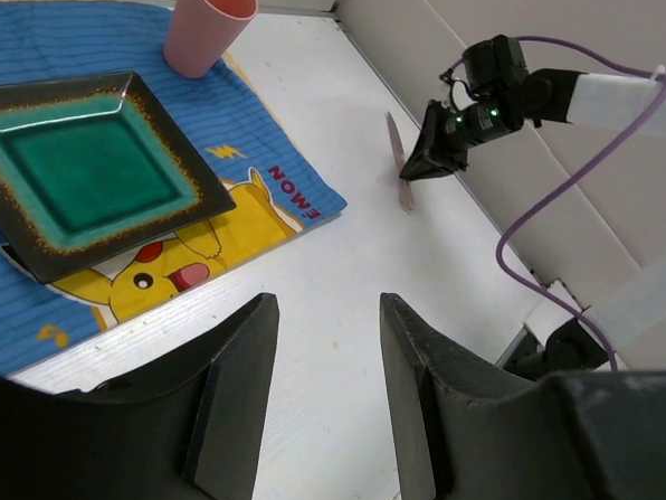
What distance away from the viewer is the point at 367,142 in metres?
0.737

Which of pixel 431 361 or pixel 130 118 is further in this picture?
pixel 130 118

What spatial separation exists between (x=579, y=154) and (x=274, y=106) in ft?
1.700

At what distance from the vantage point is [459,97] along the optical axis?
0.659 meters

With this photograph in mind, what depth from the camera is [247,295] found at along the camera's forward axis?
469 mm

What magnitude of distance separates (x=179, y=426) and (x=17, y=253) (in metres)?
0.372

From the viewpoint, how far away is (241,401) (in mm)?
99

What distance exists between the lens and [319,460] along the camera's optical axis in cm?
41.9

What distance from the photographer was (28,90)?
43.3 cm

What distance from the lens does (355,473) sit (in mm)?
432

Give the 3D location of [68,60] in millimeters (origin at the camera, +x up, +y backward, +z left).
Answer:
(205, -477, 287)

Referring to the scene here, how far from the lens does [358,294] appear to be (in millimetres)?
553

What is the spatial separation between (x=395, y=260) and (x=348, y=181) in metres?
0.138

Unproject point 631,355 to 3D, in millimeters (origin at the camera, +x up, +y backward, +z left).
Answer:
(-194, -785, -551)

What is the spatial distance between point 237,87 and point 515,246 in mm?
601

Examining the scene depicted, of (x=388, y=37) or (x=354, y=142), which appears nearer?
(x=354, y=142)

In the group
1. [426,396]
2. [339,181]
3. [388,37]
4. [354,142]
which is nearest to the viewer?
[426,396]

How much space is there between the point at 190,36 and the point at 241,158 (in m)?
0.153

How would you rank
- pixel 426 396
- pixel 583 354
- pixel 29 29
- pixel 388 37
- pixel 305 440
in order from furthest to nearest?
pixel 388 37
pixel 583 354
pixel 29 29
pixel 305 440
pixel 426 396

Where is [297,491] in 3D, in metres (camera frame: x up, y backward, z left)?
(-0.220, -0.395, 0.032)

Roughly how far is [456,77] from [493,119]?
0.513 ft

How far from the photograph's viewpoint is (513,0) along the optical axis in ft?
2.370

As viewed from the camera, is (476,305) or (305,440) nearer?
(305,440)
